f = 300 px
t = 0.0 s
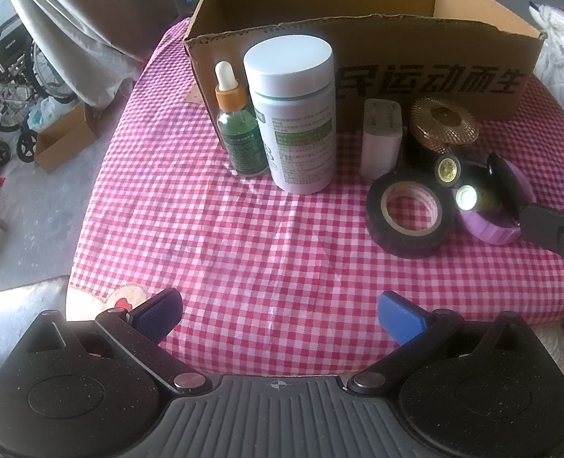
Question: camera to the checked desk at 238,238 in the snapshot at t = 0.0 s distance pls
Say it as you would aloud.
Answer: eight inches

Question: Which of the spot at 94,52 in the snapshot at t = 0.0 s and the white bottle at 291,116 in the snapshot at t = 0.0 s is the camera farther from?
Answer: the spot at 94,52 in the snapshot at t = 0.0 s

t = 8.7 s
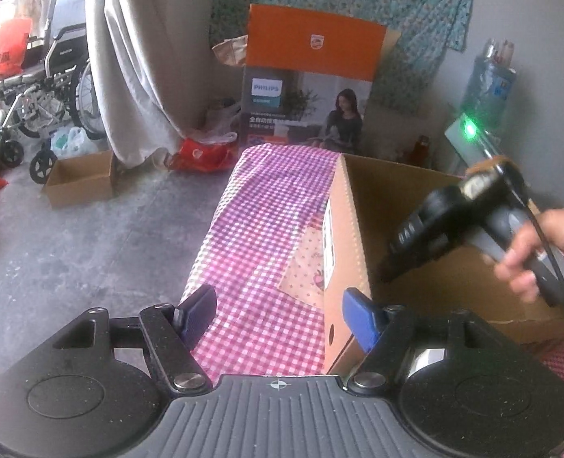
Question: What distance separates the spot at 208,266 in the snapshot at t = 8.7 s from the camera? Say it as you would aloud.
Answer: thirteen inches

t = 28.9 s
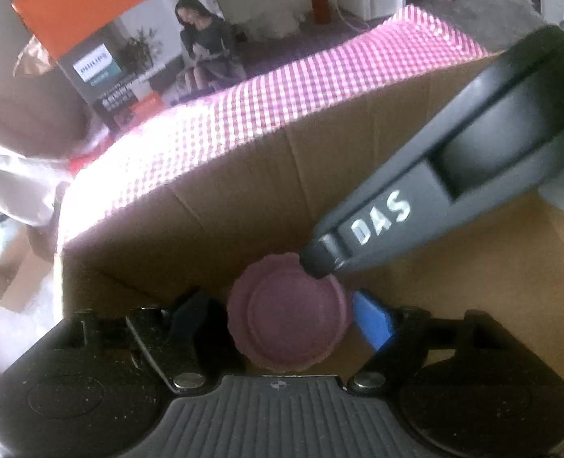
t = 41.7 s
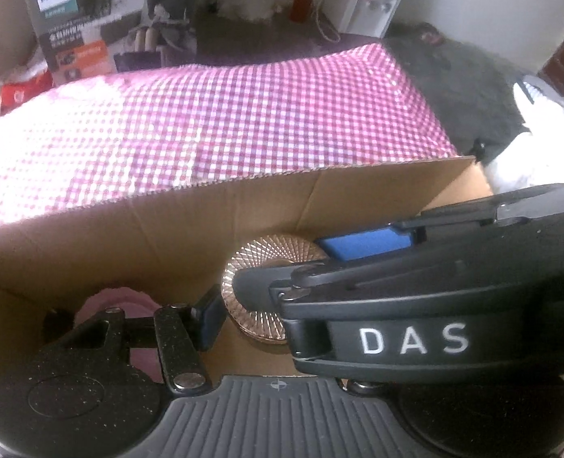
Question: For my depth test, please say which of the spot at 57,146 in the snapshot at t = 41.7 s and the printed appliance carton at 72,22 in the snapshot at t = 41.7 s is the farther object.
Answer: the printed appliance carton at 72,22 in the snapshot at t = 41.7 s

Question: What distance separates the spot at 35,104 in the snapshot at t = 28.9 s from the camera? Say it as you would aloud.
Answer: thirty inches

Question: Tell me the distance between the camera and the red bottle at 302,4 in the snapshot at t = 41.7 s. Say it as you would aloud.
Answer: forty-two inches

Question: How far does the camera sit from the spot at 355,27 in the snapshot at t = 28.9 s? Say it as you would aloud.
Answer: forty-four inches

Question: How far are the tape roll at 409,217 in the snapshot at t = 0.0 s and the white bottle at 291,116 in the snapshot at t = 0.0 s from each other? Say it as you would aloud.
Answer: four inches

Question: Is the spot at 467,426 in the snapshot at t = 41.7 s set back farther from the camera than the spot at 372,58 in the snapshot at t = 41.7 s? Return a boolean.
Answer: false

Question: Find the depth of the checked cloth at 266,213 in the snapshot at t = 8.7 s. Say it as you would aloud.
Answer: sixteen inches

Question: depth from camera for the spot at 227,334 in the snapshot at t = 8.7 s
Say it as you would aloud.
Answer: eleven inches

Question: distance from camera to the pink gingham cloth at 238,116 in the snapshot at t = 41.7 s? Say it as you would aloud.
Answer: ten inches

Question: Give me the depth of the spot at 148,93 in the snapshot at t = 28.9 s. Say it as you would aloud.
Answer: twenty-nine inches

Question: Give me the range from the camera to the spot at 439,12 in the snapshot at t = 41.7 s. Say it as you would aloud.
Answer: forty-nine inches

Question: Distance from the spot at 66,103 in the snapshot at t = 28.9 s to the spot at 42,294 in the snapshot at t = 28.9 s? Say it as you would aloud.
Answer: thirty-one inches

